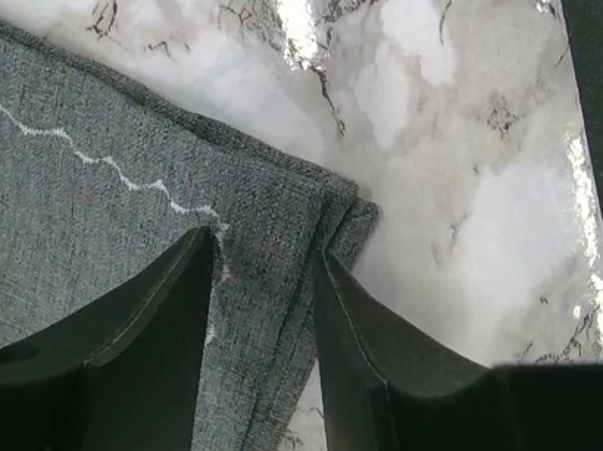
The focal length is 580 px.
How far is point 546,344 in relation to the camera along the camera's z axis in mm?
158

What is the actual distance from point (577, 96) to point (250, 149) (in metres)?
0.086

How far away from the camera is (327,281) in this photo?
0.117 meters

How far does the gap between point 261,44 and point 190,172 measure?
4.1 centimetres

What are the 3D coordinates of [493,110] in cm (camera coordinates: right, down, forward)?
(5.0, -3.0, 15.0)

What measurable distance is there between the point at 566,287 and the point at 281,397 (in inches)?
3.39

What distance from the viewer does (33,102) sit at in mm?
167

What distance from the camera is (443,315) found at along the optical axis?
0.535ft

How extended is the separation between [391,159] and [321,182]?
0.067 ft

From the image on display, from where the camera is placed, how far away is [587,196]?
0.149m

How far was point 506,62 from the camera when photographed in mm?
147

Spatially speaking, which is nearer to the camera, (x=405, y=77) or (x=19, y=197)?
(x=405, y=77)

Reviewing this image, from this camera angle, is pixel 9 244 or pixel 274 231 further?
pixel 9 244

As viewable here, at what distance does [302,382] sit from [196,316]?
0.049 metres

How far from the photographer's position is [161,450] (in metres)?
0.100

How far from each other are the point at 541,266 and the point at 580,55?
0.055 metres

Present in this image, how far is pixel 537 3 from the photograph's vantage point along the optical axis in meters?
0.143

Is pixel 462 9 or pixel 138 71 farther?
pixel 138 71

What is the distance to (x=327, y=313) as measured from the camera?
101 millimetres

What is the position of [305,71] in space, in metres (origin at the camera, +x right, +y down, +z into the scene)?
(0.001, -0.043, 0.158)

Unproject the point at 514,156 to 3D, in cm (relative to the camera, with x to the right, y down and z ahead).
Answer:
(5.5, -1.8, 15.1)
